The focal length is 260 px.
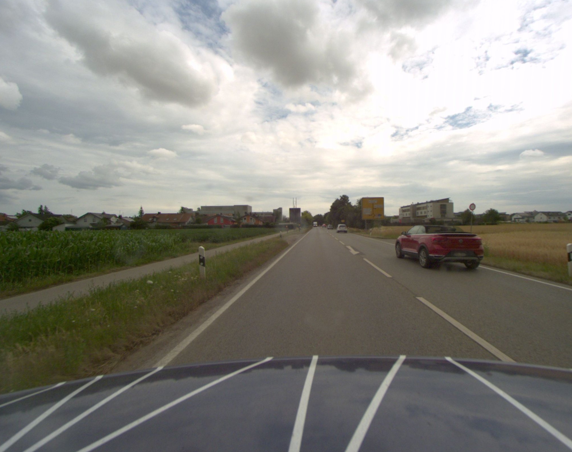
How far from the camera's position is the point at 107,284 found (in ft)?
30.6

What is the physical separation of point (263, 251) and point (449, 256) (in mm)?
9355

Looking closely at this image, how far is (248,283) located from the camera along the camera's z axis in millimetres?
7675

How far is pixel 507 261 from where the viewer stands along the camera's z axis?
5.73 meters

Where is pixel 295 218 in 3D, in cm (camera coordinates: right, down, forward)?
(203, -127, 4549)

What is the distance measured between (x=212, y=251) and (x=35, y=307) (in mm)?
12755

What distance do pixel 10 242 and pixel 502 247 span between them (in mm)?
15764

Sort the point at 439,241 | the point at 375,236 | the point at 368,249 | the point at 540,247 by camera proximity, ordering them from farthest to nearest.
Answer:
the point at 375,236 → the point at 368,249 → the point at 540,247 → the point at 439,241

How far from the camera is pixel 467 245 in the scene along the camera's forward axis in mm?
5996

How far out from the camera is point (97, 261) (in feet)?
39.1

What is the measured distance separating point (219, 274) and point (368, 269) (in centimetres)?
494

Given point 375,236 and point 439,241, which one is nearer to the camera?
point 439,241

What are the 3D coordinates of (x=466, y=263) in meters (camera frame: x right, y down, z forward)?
(4.53, 0.93, 5.94)

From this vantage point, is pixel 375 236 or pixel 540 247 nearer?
pixel 540 247

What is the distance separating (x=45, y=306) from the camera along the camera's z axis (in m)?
7.02

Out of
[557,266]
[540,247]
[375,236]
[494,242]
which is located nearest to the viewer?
[494,242]

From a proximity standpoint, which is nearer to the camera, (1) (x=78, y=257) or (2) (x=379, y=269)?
(2) (x=379, y=269)

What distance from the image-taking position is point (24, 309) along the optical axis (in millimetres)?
6861

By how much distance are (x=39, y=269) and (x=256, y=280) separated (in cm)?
745

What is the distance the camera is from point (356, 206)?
5017 centimetres

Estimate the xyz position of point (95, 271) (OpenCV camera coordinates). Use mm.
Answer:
(-7776, 1895, 11769)

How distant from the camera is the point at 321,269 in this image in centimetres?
943

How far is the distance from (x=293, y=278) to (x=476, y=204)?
63.8 ft
